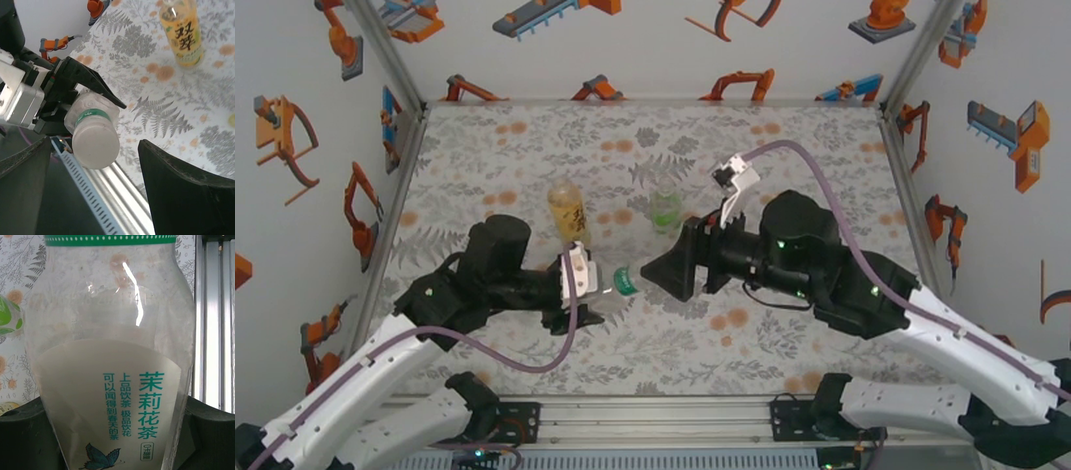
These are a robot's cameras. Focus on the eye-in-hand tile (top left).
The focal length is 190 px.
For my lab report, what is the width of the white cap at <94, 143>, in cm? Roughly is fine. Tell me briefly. In reality, the white cap at <94, 143> is 4 cm wide.
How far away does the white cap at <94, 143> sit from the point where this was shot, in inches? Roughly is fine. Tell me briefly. Measured from the camera, the white cap at <94, 143> is 6 in away.
